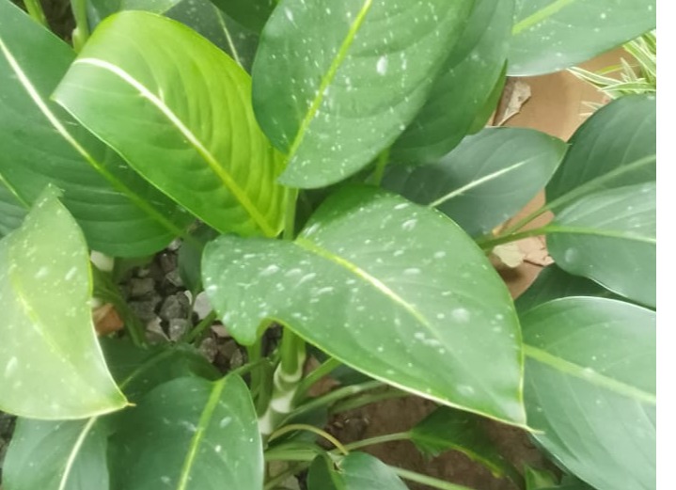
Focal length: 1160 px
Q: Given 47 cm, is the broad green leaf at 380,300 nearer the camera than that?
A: nope
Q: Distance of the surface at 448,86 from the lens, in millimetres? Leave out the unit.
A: 825
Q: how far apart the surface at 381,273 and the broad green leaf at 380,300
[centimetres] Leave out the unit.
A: 2.2
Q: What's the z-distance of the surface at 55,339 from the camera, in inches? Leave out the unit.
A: 26.7
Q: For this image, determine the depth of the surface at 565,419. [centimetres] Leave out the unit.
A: 77.7
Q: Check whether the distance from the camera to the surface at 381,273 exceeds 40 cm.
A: yep
